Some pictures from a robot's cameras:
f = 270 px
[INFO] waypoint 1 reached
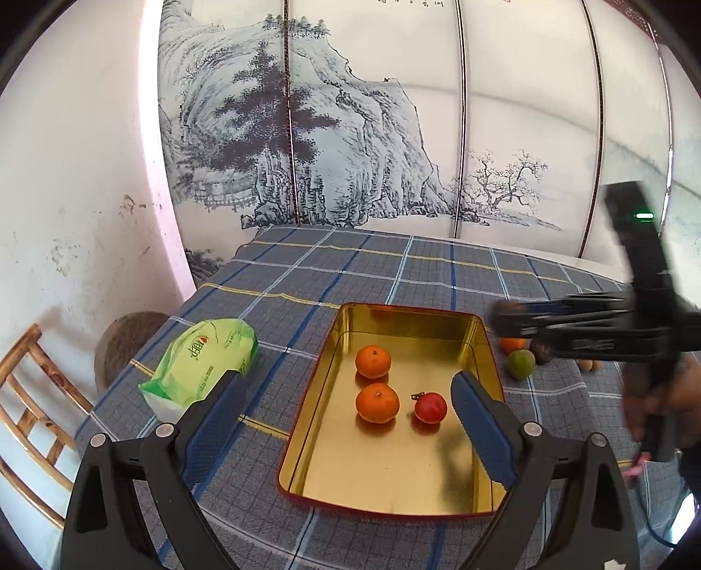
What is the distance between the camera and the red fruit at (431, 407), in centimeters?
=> 22.8cm.
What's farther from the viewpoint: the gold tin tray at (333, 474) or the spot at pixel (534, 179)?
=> The spot at pixel (534, 179).
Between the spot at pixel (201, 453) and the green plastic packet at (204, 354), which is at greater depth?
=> The green plastic packet at (204, 354).
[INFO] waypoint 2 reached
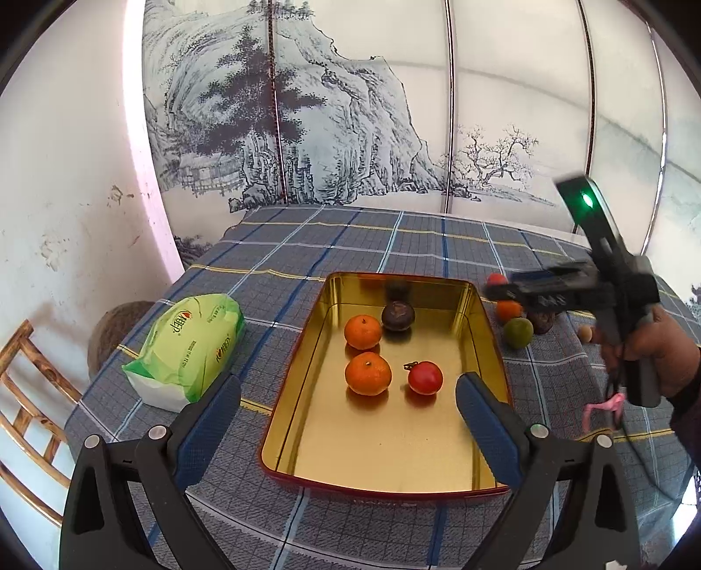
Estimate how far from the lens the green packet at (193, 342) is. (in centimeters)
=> 22.0cm.
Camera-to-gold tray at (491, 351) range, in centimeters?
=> 22.4cm.
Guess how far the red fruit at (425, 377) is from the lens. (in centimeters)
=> 22.1cm.
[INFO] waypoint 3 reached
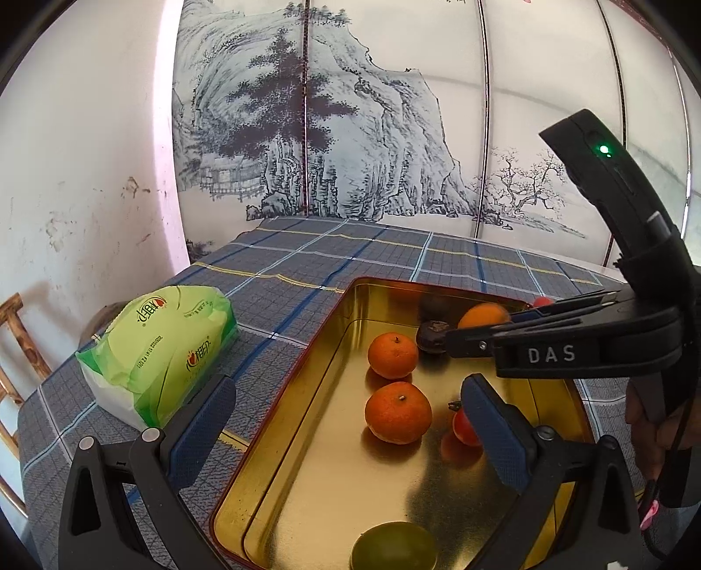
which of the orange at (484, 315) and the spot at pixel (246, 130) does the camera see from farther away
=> The spot at pixel (246, 130).
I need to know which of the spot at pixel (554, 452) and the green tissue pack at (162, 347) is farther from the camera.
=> The green tissue pack at (162, 347).
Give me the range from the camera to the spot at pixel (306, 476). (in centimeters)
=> 13.2cm.
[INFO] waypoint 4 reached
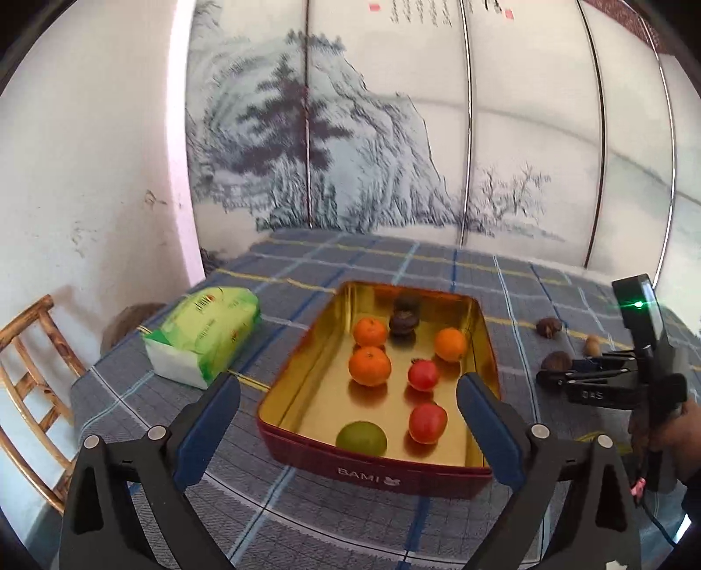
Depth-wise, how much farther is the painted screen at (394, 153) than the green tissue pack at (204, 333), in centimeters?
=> 46.7cm.
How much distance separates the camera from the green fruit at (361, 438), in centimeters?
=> 16.9cm.
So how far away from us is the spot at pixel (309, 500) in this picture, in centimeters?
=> 15.1cm.
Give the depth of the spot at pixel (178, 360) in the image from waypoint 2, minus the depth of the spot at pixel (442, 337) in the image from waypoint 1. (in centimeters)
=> -13.4cm.
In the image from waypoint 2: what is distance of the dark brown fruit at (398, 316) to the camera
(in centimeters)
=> 29.5cm.
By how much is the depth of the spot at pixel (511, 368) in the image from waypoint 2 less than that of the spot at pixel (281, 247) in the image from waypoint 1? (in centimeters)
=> 36.6cm.
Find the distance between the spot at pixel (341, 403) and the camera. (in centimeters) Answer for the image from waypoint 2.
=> 23.3cm.
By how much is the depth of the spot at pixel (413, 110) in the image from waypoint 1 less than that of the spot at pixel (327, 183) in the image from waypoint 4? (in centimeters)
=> 19.1cm.
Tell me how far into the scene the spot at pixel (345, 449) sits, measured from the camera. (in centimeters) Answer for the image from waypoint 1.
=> 22.2cm.
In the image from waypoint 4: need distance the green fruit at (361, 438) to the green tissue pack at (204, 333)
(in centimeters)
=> 18.0cm.
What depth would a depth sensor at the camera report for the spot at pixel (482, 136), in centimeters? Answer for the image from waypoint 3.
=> 56.3cm.
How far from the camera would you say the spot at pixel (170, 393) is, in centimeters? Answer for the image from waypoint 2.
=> 18.9cm.
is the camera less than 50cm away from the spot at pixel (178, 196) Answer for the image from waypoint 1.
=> No.
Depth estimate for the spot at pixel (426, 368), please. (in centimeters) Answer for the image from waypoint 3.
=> 21.7cm.
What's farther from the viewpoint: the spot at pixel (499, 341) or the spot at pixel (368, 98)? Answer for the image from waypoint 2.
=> The spot at pixel (368, 98).
